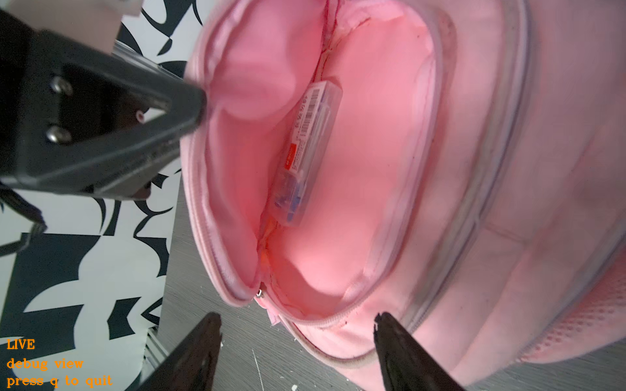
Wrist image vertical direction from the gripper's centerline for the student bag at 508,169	Up
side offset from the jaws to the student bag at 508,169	9.4 cm right
